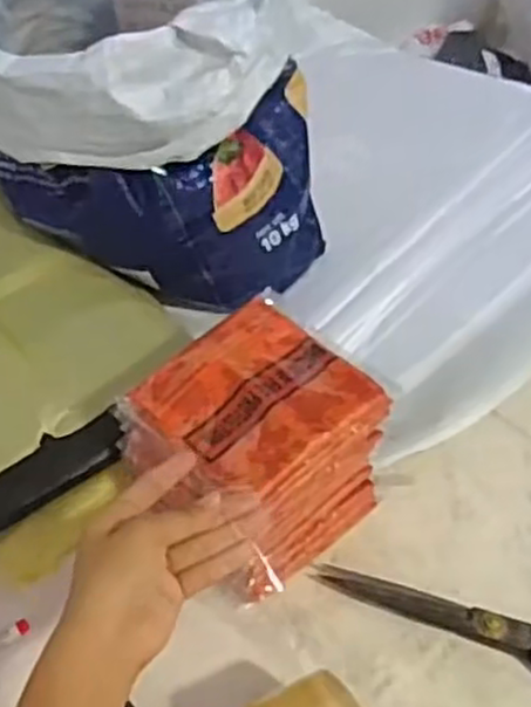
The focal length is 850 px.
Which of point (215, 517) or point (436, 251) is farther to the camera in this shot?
point (436, 251)

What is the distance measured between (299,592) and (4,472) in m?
0.23

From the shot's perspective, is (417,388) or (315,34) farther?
(315,34)

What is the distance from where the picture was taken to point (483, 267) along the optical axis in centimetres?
82.5

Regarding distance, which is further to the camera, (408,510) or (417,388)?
(417,388)

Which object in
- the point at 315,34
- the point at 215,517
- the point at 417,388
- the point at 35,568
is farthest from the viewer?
the point at 315,34

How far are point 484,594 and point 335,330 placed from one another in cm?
26.1

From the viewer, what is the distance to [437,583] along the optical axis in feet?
2.04

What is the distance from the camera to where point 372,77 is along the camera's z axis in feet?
3.41

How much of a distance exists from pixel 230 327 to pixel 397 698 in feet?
0.90

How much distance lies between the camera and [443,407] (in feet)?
2.35

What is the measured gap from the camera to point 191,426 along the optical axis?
1.800 feet

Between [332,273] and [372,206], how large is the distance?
10.8cm

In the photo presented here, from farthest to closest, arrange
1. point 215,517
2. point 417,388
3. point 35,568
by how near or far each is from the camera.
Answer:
point 417,388 > point 35,568 > point 215,517

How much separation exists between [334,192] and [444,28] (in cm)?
64.1

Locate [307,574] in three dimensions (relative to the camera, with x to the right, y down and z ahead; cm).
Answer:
(3.0, 16.2, 61.5)

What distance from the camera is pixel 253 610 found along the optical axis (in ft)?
1.95

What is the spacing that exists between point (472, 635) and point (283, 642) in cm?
13.0

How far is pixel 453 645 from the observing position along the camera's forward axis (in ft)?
1.94

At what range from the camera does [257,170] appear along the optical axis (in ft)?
2.33

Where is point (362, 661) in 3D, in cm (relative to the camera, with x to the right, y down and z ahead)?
(6.7, 21.4, 58.3)

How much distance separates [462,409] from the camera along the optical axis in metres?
0.72

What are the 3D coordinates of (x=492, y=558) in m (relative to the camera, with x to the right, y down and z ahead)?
(0.166, 0.152, 0.634)
